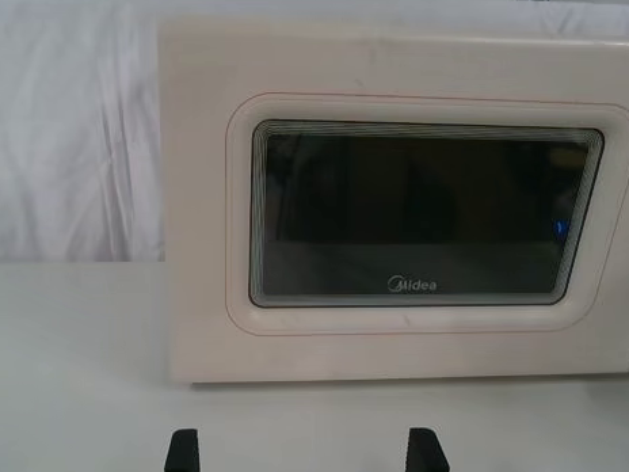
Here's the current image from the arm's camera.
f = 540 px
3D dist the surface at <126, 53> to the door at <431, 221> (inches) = 17.0
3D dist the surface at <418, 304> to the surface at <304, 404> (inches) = 4.4
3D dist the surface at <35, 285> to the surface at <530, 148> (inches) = 19.2
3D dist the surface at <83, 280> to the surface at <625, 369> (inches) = 20.5
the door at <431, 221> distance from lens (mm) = 372
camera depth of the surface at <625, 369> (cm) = 44.1
